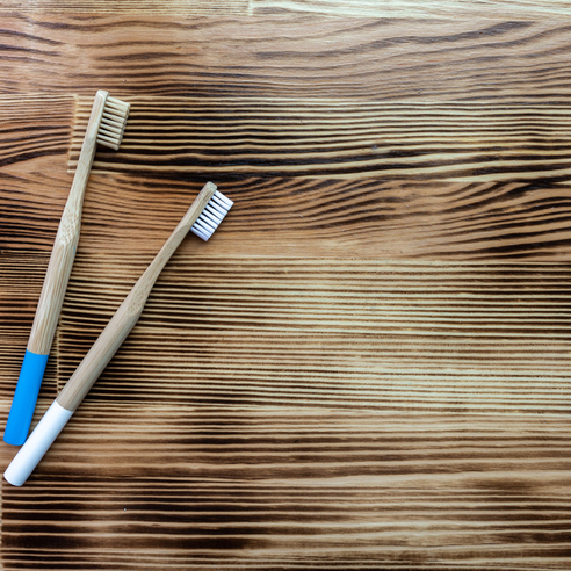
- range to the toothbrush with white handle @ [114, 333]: 308mm
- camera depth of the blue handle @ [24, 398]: 311mm
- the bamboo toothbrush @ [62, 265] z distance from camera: 314mm
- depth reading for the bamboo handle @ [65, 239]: 313mm
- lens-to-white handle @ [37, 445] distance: 308mm
